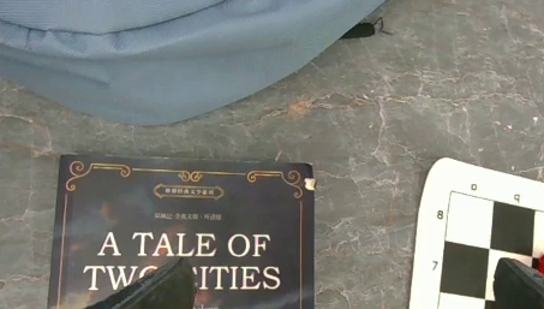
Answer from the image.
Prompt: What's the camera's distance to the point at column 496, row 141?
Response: about 0.383 metres

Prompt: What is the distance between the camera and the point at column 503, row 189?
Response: about 0.371 metres

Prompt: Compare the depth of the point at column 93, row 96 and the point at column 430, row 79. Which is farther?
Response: the point at column 430, row 79

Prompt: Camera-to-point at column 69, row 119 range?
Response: about 0.338 metres

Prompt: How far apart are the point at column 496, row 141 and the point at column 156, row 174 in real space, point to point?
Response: about 0.249 metres

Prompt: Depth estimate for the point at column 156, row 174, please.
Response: about 0.316 metres

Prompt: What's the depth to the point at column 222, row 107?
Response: about 0.355 metres

